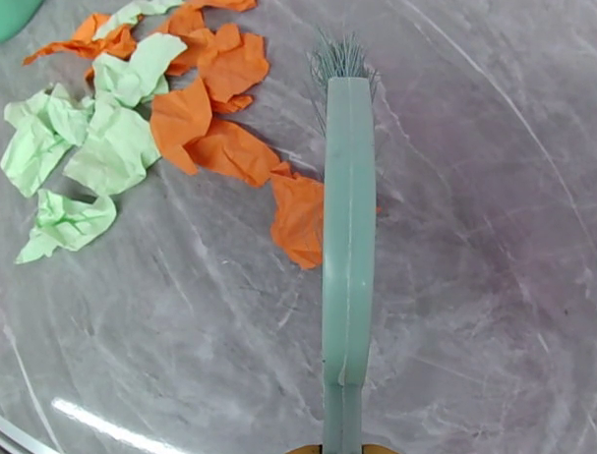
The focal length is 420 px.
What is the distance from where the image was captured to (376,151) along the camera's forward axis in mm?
316

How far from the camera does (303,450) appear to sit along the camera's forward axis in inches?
3.20

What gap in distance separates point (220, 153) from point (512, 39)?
0.308 m

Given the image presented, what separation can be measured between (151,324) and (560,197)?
0.351 m

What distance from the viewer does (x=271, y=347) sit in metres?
0.284

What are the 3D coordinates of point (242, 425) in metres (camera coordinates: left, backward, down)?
(0.043, -0.271, 0.140)

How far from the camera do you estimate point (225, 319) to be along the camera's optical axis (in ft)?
0.946

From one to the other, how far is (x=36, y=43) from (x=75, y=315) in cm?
30.6

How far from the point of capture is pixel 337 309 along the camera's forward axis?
2.96 inches

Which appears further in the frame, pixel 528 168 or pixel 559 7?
pixel 559 7

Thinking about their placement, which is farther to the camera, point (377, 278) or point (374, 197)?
point (377, 278)

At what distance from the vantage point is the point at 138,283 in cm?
29.4

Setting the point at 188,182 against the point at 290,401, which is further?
the point at 188,182

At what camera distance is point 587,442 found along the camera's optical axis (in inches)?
10.18

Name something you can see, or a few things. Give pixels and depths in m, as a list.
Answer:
- green brush (347, 249): 0.073 m

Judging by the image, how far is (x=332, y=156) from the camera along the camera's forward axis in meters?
0.077

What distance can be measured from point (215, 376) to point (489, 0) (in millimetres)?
446

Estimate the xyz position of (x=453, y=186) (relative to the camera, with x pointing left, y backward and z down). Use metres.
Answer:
(-0.121, -0.310, -0.033)
